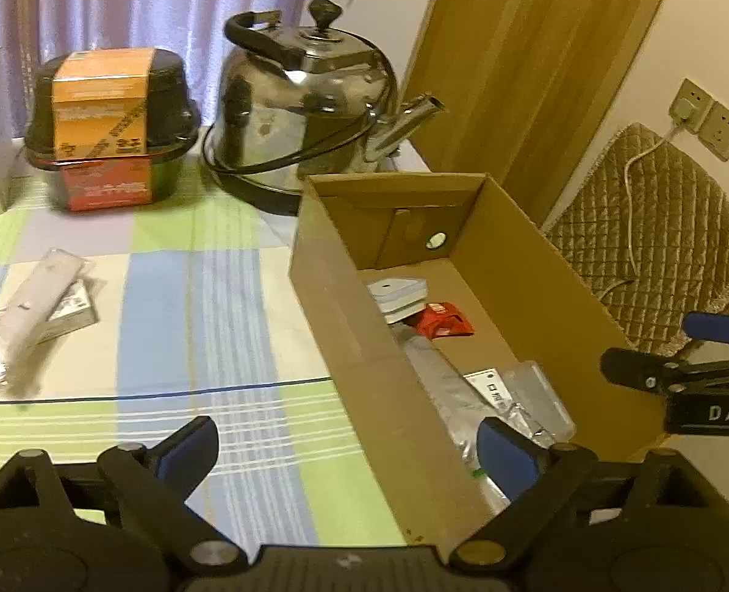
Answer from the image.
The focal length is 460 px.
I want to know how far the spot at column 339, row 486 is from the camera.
33.5 centimetres

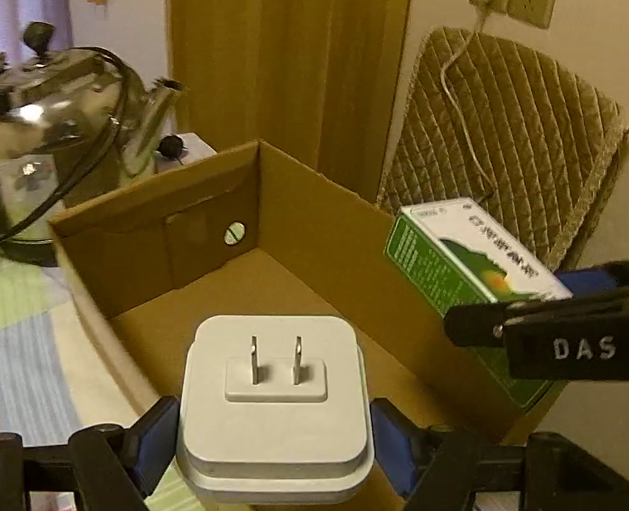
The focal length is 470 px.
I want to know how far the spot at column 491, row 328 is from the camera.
17.7 centimetres

